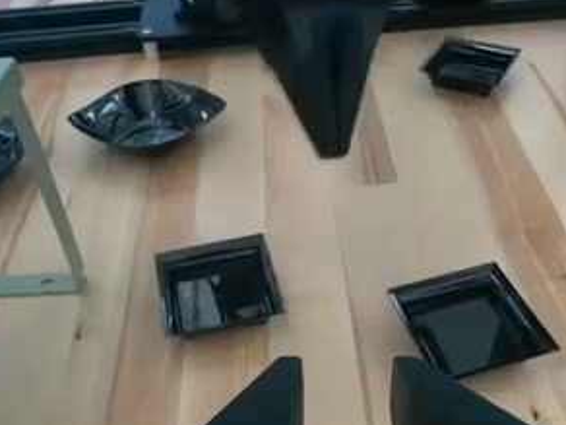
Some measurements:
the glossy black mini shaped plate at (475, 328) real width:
60 mm
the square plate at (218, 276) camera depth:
350 mm
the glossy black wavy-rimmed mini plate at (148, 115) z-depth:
450 mm
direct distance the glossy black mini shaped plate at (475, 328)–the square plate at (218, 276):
140 mm
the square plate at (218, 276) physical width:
63 mm
